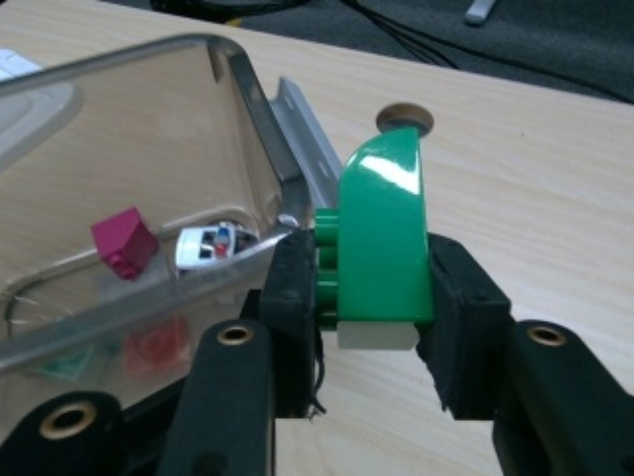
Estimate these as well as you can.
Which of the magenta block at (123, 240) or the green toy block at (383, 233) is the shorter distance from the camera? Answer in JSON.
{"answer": "green toy block"}

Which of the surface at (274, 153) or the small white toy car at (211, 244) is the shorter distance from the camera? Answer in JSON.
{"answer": "surface at (274, 153)"}

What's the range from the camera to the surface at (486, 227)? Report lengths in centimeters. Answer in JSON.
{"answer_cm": 30.4}

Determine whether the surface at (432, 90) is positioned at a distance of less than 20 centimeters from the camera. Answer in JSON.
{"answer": false}

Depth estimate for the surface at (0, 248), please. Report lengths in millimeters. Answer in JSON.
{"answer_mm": 302}

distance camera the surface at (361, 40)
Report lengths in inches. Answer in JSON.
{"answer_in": 60.0}

